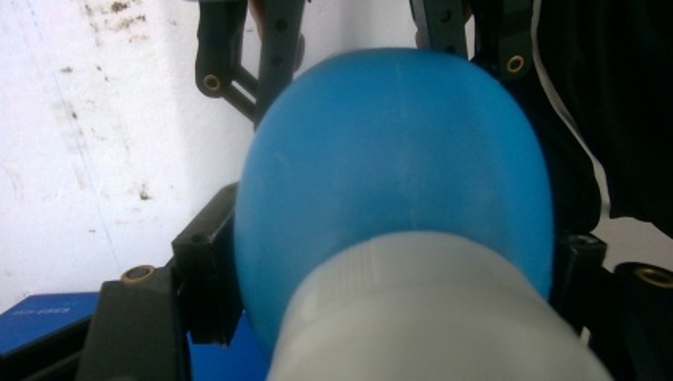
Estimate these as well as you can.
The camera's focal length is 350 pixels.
Which one's nearer, the spot at pixel (207, 140) or the blue bottle at (396, 159)? Answer: the blue bottle at (396, 159)
Give me the depth of the spot at pixel (173, 300). Answer: roughly 7.6 centimetres
Relative to the camera, is the spot at pixel (578, 26) nearer than the spot at pixel (100, 316)? Answer: no
How long would a straight line from the spot at pixel (83, 97) to the blue bottle at (396, 159) be? Answer: roughly 26.8 centimetres
Depth reading at the spot at pixel (83, 97)? Answer: roughly 24.9 centimetres
Please tell me the depth of the spot at pixel (215, 318) as seen from the camera. Answer: roughly 9.3 centimetres
Distance of the spot at pixel (562, 257) from camera < 19 centimetres? Answer: yes
